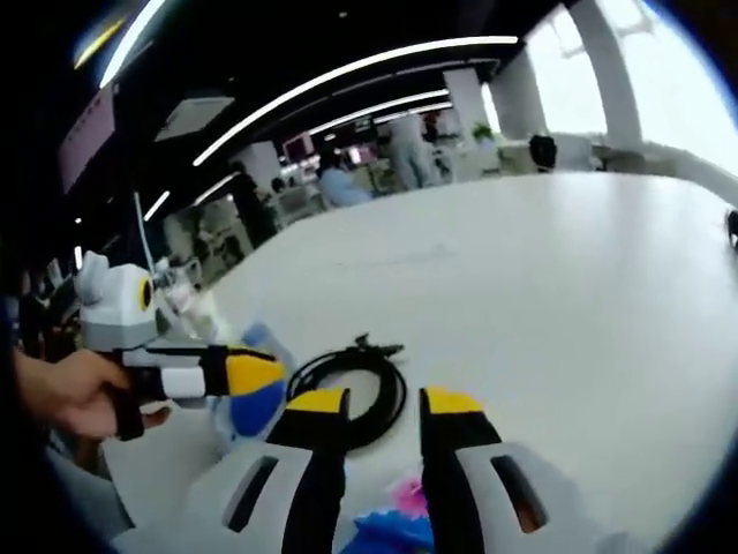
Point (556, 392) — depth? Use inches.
5.6 inches from the camera.
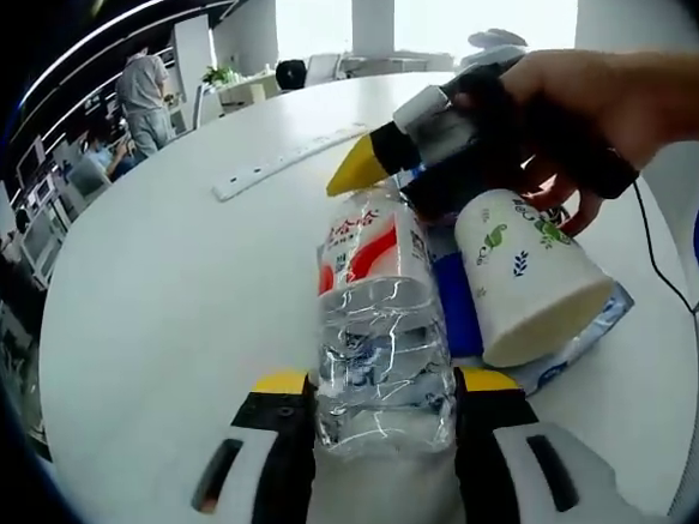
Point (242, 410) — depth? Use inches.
3.0 inches from the camera.
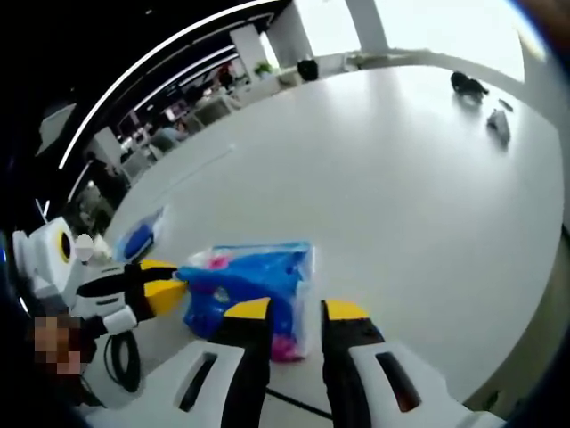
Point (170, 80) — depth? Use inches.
133.7 inches from the camera.
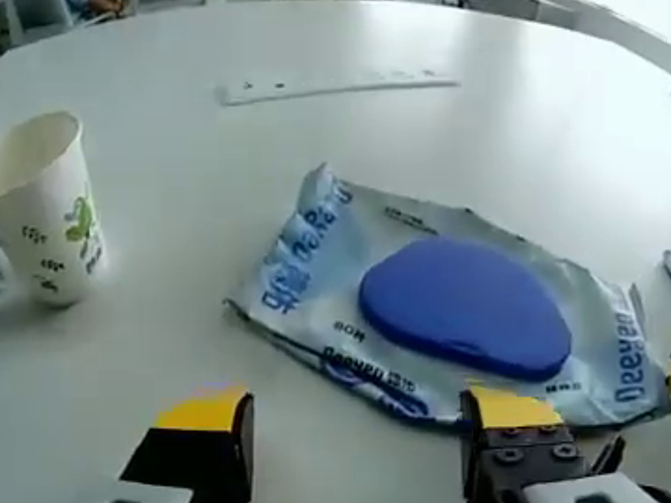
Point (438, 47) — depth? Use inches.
22.4 inches from the camera.
